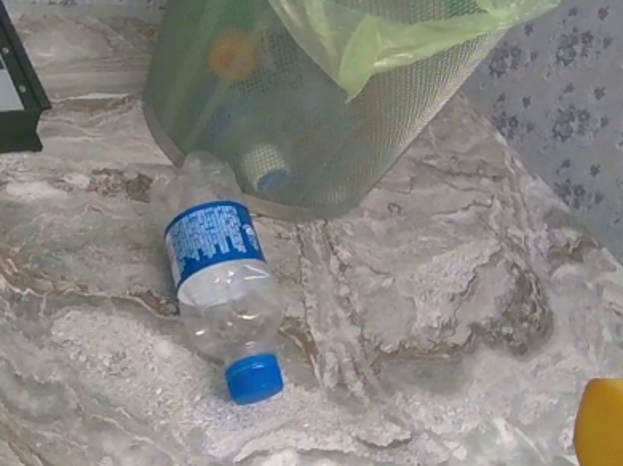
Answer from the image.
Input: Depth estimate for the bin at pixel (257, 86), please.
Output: about 388 mm
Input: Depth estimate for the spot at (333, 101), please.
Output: about 380 mm
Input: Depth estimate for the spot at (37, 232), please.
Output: about 376 mm
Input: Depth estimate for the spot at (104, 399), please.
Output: about 332 mm
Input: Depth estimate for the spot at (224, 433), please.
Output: about 352 mm
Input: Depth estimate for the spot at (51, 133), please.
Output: about 430 mm
